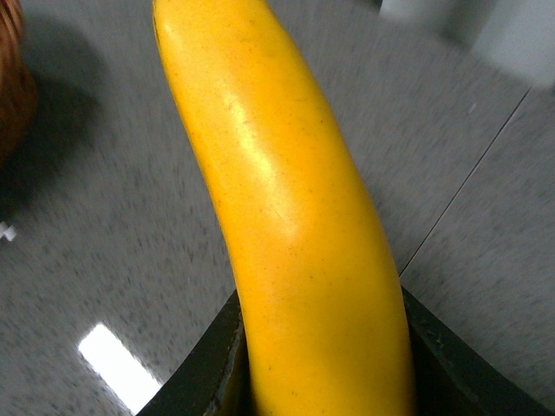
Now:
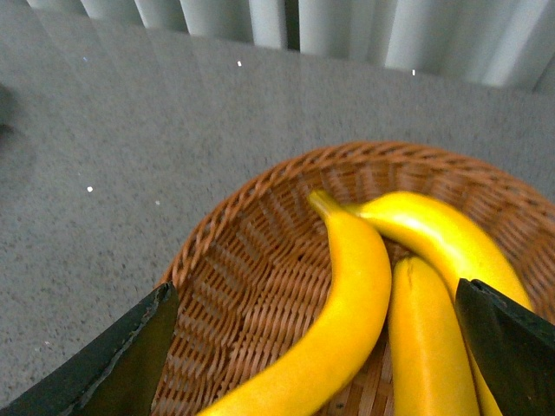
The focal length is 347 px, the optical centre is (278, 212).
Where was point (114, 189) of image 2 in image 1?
hidden
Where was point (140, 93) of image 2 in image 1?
hidden
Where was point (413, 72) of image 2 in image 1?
out of view
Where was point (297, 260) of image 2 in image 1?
out of view
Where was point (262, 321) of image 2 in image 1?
out of view
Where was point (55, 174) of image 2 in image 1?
[140, 273]
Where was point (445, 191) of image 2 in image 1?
out of view
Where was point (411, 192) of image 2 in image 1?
out of view
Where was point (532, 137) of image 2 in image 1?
out of view
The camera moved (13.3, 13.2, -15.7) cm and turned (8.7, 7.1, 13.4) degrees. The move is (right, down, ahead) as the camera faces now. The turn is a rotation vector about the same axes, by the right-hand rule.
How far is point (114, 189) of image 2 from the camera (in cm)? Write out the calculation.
Same point in image 1: hidden, so can't triangulate
Estimated depth ≈ 33.6 cm
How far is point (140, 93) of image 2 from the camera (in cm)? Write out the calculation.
Same point in image 1: hidden, so can't triangulate
Estimated depth ≈ 42.8 cm
